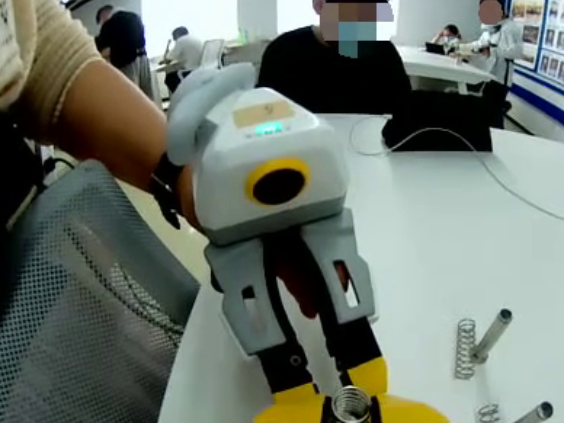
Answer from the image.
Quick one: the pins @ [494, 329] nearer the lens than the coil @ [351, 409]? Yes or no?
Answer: No.
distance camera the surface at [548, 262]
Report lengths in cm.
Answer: Approximately 25.5 centimetres.
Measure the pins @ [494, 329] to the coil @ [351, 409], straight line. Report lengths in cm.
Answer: Approximately 13.3 centimetres.
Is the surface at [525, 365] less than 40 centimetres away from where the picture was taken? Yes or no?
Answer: Yes.
